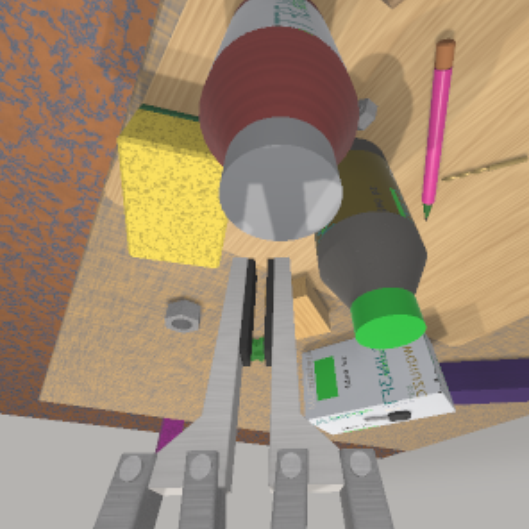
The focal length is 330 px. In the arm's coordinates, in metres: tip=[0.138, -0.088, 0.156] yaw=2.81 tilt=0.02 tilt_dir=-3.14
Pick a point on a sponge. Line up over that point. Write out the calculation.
Sponge: pixel (170, 188)
Going straight down, the gripper lands at: (267, 126)
Error right in the picture ≈ -0.053 m
Error up in the picture ≈ -0.015 m
Picture right, in the arm's axes = (cos(yaw), sin(yaw)) = (cos(2.81), sin(2.81)) = (-0.946, 0.326)
Picture up, in the arm's axes = (-sin(yaw), cos(yaw)) = (-0.326, -0.946)
Move = error right · picture right + error up · picture up = -0.053 · (-0.946, 0.326) + (-0.015) · (-0.326, -0.946) = (0.055, -0.003) m
Target = tip + move = (0.138, -0.088) + (0.055, -0.003) = (0.193, -0.091) m
Distance to move = √(0.055² + (-0.003)²) = 0.055 m
Lined up to begin with (within 0.02 m)? 0.055 ≥ 0.02, so no
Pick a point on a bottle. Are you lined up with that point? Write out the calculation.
Bottle: pixel (374, 252)
Going straight down, the gripper lands at: (267, 126)
Error right in the picture ≈ 0.049 m
Error up in the picture ≈ -0.015 m
Picture right, in the arm's axes = (cos(yaw), sin(yaw)) = (cos(2.81), sin(2.81)) = (-0.946, 0.326)
Picture up, in the arm's axes = (-sin(yaw), cos(yaw)) = (-0.326, -0.946)
Move = error right · picture right + error up · picture up = 0.049 · (-0.946, 0.326) + (-0.015) · (-0.326, -0.946) = (-0.041, 0.030) m
Target = tip + move = (0.138, -0.088) + (-0.041, 0.030) = (0.097, -0.058) m
Distance to move = √((-0.041)² + 0.030²) = 0.051 m
Lined up (within 0.02 m)? 0.051 ≥ 0.02, so no
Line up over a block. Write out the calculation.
Block: pixel (308, 310)
Going straight down, the gripper lands at: (267, 126)
Error right in the picture ≈ 0.029 m
Error up in the picture ≈ -0.175 m
Picture right, in the arm's axes = (cos(yaw), sin(yaw)) = (cos(2.81), sin(2.81)) = (-0.946, 0.326)
Picture up, in the arm's axes = (-sin(yaw), cos(yaw)) = (-0.326, -0.946)
Move = error right · picture right + error up · picture up = 0.029 · (-0.946, 0.326) + (-0.175) · (-0.326, -0.946) = (0.030, 0.175) m
Target = tip + move = (0.138, -0.088) + (0.030, 0.175) = (0.168, 0.087) m
Distance to move = √(0.030² + 0.175²) = 0.178 m
Lined up to begin with (within 0.02 m)? 0.178 ≥ 0.02, so no
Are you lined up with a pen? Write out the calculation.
Pen: pixel (436, 120)
Going straight down, the gripper lands at: (267, 126)
Error right in the picture ≈ 0.101 m
Error up in the picture ≈ 0.005 m
Picture right, in the arm's axes = (cos(yaw), sin(yaw)) = (cos(2.81), sin(2.81)) = (-0.946, 0.326)
Picture up, in the arm's axes = (-sin(yaw), cos(yaw)) = (-0.326, -0.946)
Move = error right · picture right + error up · picture up = 0.101 · (-0.946, 0.326) + 0.005 · (-0.326, -0.946) = (-0.097, 0.028) m
Target = tip + move = (0.138, -0.088) + (-0.097, 0.028) = (0.041, -0.060) m
Distance to move = √((-0.097)² + 0.028²) = 0.101 m
Lined up (within 0.02 m)? 0.101 ≥ 0.02, so no
